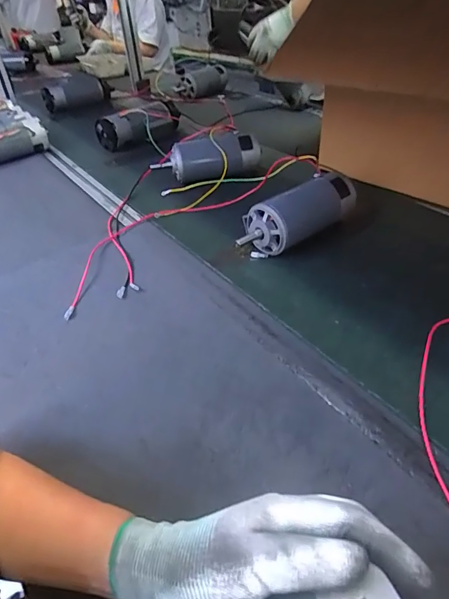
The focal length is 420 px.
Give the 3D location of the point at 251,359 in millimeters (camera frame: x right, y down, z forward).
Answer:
(31, 70, 489)

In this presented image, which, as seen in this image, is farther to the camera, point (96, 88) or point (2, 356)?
point (96, 88)

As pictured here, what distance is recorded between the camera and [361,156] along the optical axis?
78.4 centimetres

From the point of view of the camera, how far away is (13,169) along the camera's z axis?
1.076 meters

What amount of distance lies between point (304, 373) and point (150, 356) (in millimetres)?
183

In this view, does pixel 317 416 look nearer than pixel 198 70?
Yes

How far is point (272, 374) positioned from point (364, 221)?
400mm

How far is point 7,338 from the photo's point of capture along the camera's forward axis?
1.845ft

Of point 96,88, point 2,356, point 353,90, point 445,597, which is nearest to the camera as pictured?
point 445,597

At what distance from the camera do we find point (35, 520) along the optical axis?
0.290m

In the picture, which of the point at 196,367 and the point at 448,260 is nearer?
the point at 196,367

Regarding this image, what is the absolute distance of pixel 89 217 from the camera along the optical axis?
2.671 ft

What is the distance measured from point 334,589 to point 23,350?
0.448 meters

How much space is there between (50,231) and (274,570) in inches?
28.47

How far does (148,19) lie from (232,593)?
290.8 cm

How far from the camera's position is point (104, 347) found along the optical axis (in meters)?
0.526

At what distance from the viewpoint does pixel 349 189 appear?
27.64 inches

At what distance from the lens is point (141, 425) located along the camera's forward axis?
436mm

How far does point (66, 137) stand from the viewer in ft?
4.298

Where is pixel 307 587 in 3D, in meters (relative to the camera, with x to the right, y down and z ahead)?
(0.044, 0.153, 0.223)

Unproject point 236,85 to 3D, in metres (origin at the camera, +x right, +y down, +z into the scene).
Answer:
(0.050, -0.855, 1.689)

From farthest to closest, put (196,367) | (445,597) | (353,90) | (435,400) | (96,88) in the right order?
(96,88), (353,90), (196,367), (435,400), (445,597)

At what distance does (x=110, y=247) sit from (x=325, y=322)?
0.383m
